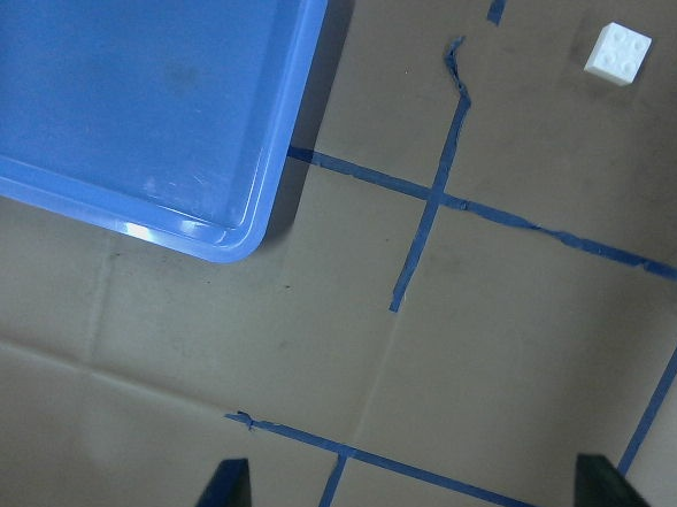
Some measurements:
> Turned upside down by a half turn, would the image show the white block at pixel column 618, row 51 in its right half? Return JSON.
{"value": "no"}
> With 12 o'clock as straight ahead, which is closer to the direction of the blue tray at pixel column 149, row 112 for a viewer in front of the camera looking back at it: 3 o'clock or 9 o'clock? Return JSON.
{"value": "3 o'clock"}
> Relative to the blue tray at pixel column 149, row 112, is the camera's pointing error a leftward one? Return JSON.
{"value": "no"}
